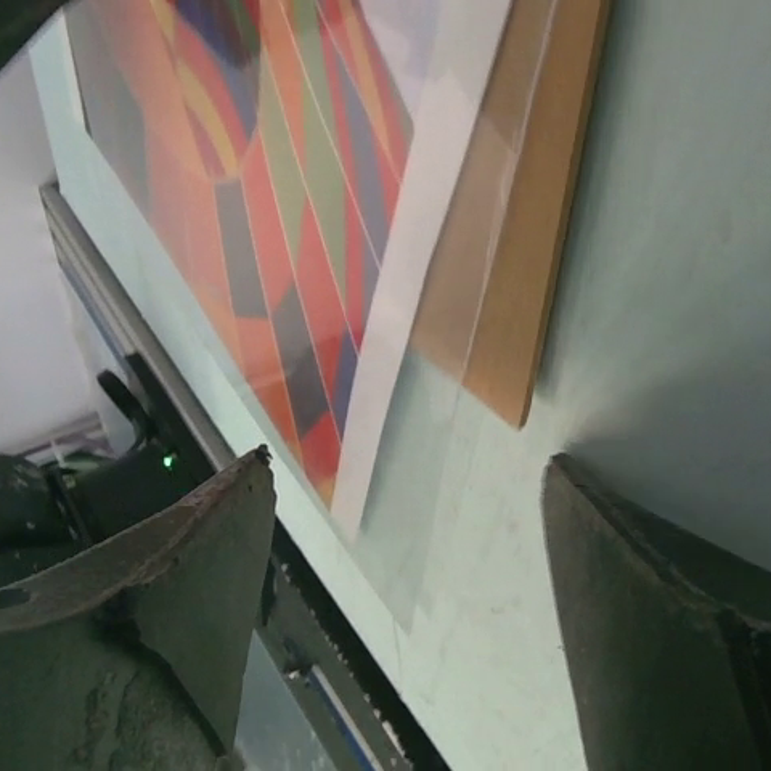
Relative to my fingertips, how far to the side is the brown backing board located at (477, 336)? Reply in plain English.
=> Roughly 0.6 in to the right.
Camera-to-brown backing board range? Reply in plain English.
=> Close to 5.9 in.
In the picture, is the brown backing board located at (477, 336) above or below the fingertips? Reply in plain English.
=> The brown backing board located at (477, 336) appears above the fingertips in the picture.
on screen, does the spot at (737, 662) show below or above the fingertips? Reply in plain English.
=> The spot at (737, 662) appears below the fingertips in the photo.
